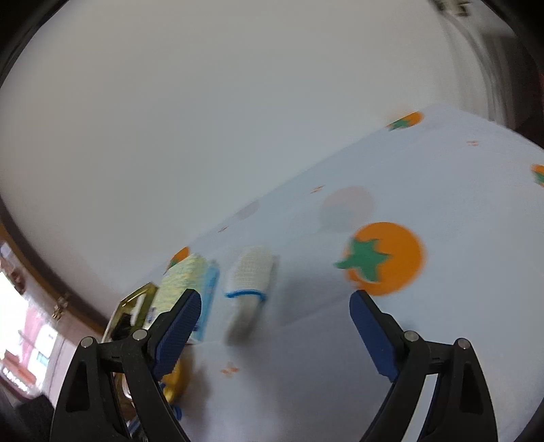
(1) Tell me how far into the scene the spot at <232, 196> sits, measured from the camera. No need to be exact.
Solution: From the lens, the spot at <232, 196> is about 43 cm away.
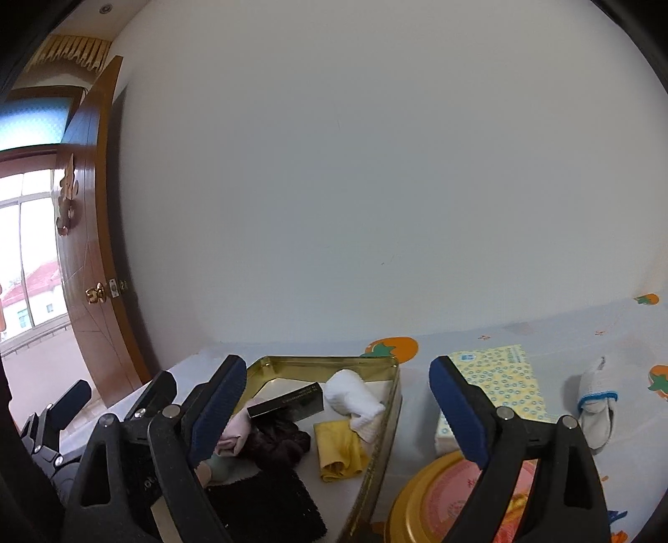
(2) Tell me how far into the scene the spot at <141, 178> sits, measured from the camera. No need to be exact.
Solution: From the lens, the spot at <141, 178> is about 57 cm away.
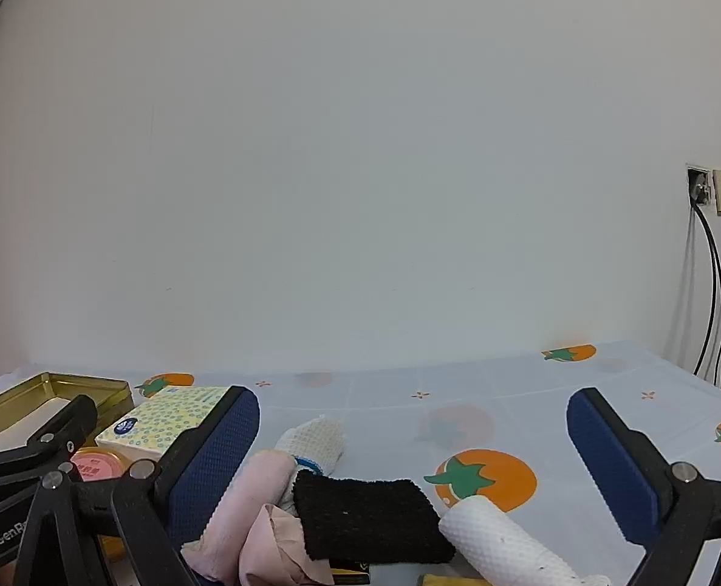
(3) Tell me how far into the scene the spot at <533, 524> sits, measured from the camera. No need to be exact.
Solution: From the lens, the spot at <533, 524> is about 20 cm away.
